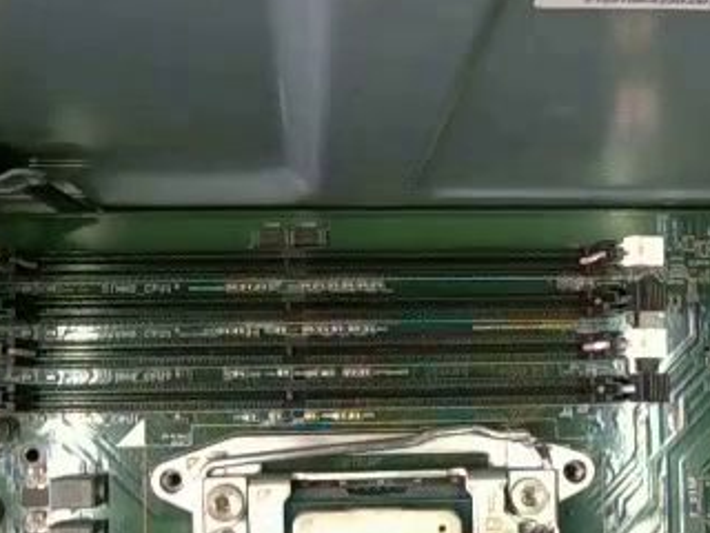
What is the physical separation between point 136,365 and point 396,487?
67 mm

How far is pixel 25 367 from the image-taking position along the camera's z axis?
201mm

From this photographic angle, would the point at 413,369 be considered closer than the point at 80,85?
No

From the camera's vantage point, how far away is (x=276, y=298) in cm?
20.9

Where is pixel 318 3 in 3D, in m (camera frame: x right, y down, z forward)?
(-0.005, -0.033, 0.116)

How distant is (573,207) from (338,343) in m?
0.07

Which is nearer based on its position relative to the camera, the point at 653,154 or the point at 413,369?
the point at 653,154

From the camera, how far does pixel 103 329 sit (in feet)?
0.68

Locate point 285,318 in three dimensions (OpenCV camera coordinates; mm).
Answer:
(-16, 13, 208)

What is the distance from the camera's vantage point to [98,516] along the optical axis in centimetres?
20.0

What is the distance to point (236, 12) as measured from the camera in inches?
4.75

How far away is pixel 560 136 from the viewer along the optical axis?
16.8 centimetres

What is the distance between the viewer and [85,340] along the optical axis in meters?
0.20

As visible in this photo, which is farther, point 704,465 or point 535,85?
point 704,465

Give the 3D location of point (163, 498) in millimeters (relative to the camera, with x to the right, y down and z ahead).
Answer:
(-45, 54, 201)

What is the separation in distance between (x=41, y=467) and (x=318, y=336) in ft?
0.23

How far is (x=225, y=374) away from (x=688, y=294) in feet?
0.38

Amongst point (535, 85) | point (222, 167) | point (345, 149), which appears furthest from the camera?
point (222, 167)

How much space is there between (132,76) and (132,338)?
79mm

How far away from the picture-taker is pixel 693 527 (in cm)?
20.7

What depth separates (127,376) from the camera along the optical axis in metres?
0.20

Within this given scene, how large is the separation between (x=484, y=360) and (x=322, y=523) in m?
0.05

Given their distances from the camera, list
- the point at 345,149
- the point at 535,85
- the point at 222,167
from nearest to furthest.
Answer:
the point at 535,85 < the point at 345,149 < the point at 222,167
